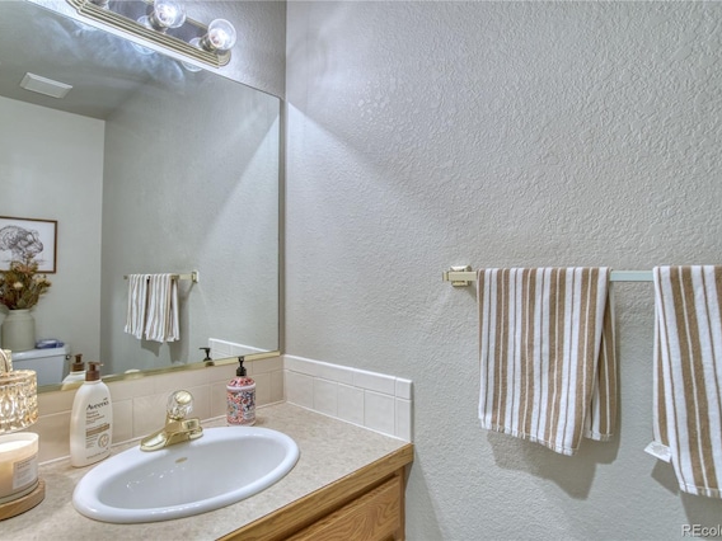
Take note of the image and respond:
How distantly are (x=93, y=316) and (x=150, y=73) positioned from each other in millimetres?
756

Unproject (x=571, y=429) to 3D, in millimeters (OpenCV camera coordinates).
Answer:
(401, 304, 733)

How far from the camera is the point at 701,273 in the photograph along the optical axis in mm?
617

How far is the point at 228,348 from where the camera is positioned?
1325mm

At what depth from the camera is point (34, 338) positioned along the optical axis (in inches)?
36.8

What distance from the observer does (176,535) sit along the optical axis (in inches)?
25.8

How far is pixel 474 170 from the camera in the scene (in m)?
0.95

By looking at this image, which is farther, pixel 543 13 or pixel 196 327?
pixel 196 327

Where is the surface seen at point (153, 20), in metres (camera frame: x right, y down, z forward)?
(-0.61, -0.73, 1.11)

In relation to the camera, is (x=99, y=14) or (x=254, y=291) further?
(x=254, y=291)

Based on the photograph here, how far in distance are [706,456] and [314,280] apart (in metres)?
1.04

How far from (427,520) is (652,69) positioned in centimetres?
114

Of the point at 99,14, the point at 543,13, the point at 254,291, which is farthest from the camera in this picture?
the point at 254,291

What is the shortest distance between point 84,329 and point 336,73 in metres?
1.09

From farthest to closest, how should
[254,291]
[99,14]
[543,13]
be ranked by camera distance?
[254,291] → [99,14] → [543,13]

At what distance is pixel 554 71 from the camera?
834 mm

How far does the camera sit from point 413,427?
3.42ft

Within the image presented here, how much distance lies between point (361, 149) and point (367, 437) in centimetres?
86

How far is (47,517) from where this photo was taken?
2.28 ft

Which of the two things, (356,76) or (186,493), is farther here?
(356,76)

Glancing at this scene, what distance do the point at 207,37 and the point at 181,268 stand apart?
2.45ft

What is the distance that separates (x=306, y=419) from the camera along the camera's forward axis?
1.22m

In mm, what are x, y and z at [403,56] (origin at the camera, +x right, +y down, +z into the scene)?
(122, -618, 1103)
